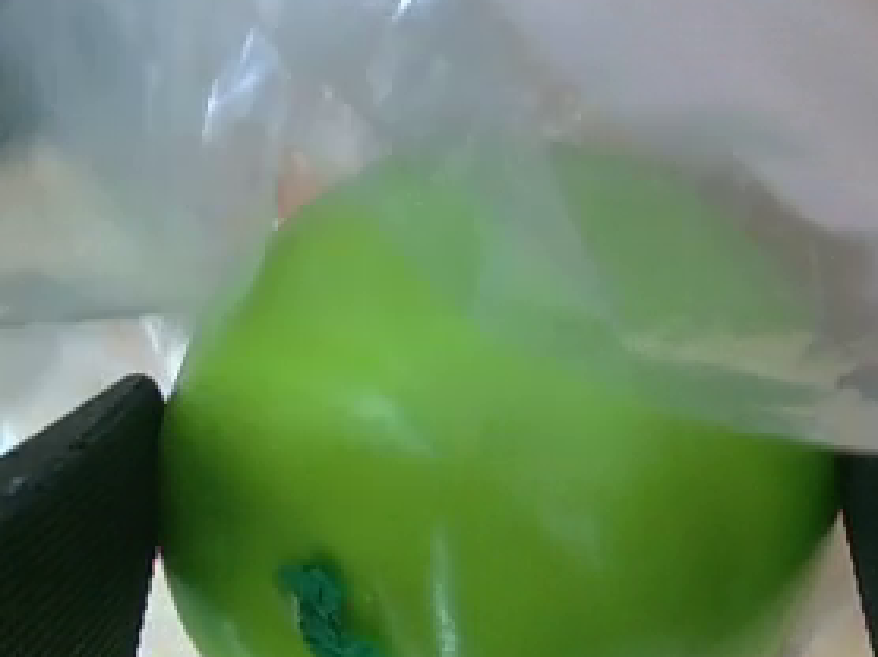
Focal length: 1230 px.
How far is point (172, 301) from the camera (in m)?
0.211
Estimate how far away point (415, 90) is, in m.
0.195
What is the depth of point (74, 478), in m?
0.117
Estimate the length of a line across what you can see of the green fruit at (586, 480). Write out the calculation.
Real size ~ 6.8 cm
Edge pixels: (165, 480), (829, 480)
Size in pixels = 829 - 165 = 664 px
